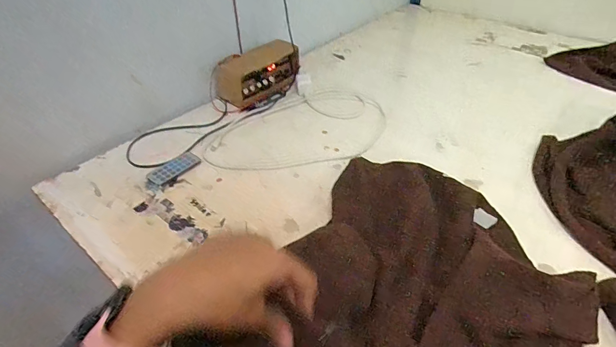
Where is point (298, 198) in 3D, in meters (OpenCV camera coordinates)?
(-0.014, 0.038, 0.565)

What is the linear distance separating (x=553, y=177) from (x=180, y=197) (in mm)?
575

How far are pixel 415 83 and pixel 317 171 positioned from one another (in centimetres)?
36.4

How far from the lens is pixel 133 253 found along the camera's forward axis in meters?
0.492

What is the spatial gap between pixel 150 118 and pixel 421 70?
0.612 meters

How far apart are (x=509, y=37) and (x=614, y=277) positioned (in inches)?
29.99

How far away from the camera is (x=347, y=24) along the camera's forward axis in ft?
3.492

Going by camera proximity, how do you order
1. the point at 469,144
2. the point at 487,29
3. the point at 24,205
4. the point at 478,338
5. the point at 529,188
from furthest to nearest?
1. the point at 487,29
2. the point at 469,144
3. the point at 529,188
4. the point at 24,205
5. the point at 478,338

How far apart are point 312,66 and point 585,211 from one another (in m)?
0.591

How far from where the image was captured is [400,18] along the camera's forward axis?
1148 mm

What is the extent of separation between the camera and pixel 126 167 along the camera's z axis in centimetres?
61.0

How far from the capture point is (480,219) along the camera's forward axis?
0.520 meters

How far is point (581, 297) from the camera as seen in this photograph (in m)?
0.394

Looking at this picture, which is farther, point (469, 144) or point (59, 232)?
point (469, 144)

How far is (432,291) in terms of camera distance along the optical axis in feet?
1.319

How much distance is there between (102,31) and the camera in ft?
1.747

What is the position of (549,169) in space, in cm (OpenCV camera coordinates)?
(38.4, -0.7, 59.2)

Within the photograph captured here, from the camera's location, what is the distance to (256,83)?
0.761 meters

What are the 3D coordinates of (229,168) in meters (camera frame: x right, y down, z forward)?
(-0.129, -0.008, 0.614)

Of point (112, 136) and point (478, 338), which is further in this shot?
point (112, 136)

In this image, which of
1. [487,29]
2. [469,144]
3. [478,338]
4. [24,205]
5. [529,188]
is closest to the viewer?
[478,338]

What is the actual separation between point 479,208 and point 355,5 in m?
0.764

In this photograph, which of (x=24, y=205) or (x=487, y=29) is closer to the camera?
(x=24, y=205)
